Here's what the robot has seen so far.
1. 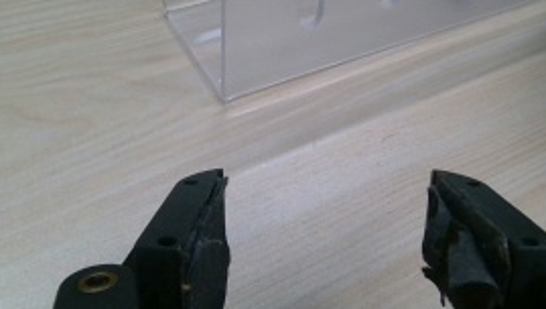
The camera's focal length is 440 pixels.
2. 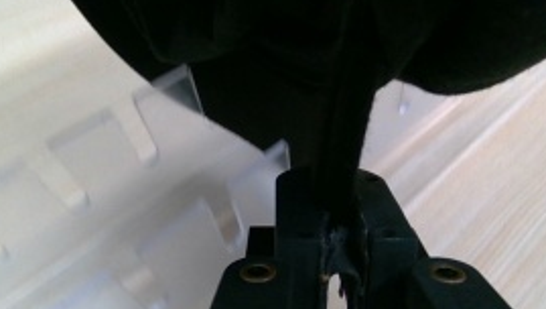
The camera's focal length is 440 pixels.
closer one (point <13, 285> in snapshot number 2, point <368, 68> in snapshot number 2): point <368, 68> in snapshot number 2
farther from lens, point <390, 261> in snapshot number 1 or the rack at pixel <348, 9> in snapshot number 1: the rack at pixel <348, 9> in snapshot number 1
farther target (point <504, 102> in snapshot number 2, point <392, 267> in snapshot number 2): point <504, 102> in snapshot number 2
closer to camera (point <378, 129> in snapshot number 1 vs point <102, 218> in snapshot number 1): point <102, 218> in snapshot number 1
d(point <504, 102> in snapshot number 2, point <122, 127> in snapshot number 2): 23.3 centimeters
